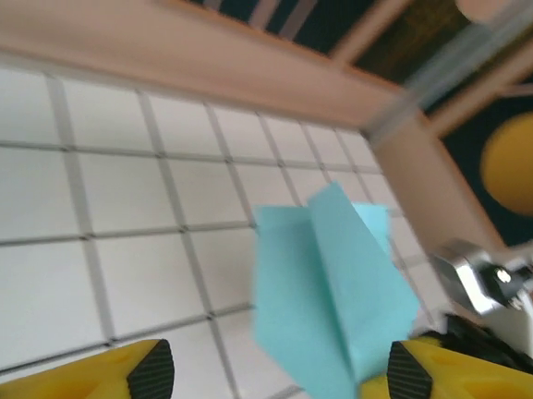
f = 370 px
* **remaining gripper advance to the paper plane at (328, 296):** 13.6 centimetres
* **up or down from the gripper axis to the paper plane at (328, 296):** Down
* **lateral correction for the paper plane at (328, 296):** Right
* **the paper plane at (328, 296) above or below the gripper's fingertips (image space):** Above
